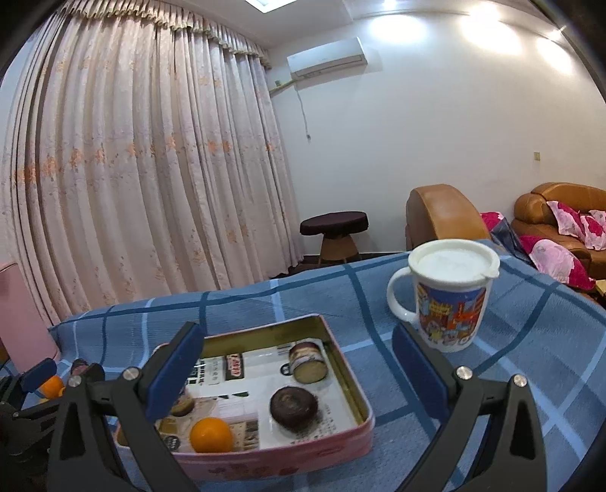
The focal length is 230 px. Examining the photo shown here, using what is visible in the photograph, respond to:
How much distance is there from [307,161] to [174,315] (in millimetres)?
2378

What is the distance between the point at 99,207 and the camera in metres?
0.81

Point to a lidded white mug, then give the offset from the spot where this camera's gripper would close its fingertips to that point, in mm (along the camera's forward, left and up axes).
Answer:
[451,299], offset (37, -133, 2)

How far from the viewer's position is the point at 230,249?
165.7 centimetres

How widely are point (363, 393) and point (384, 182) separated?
2350 millimetres

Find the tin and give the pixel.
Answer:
(352, 391)

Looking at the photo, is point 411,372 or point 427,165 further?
point 427,165

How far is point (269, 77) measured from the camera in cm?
205.0

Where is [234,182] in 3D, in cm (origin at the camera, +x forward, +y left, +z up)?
(172.6, 48.3, 61.0)

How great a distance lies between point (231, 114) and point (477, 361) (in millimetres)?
2139

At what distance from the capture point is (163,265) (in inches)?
46.61

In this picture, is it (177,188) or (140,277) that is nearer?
(140,277)

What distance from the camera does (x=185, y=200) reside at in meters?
1.24

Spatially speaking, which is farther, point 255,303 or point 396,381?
point 255,303

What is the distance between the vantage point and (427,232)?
107.5 centimetres

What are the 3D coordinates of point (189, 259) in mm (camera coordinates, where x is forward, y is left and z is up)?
(1324, 654, -4)

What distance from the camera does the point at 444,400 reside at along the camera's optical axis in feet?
0.18

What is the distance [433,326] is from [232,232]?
1633 millimetres

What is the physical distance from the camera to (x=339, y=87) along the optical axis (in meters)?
1.89
